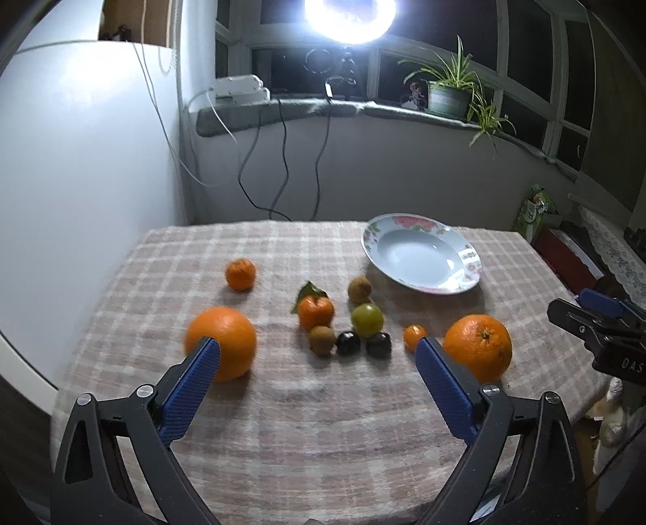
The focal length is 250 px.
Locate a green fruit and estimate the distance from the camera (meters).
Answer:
(367,318), 0.238 meters

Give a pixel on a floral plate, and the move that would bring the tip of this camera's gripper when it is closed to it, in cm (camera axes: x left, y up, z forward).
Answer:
(464,278), offset (-19.4, 2.1, 16.0)

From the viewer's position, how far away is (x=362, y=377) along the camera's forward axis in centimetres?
21.1

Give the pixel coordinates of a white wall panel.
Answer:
[81,161]

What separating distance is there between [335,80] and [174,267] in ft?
2.154

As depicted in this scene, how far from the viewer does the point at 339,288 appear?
305 millimetres

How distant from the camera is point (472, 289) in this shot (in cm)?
30.9

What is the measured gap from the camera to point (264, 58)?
972 mm

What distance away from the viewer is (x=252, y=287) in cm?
30.0

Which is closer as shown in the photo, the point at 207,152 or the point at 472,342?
the point at 472,342

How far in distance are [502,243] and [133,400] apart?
57.3 centimetres

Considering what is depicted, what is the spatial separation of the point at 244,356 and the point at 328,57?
4.823 feet

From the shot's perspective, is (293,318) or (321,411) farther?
(293,318)

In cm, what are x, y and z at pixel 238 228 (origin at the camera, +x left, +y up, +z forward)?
(13.6, 6.6, 40.0)

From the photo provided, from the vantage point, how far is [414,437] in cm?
16.3

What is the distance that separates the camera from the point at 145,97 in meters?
0.326

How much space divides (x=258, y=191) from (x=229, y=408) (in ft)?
1.900

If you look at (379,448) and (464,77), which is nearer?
(379,448)

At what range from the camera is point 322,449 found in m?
0.159

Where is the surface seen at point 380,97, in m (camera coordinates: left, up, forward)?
(-0.342, 0.947, 1.119)
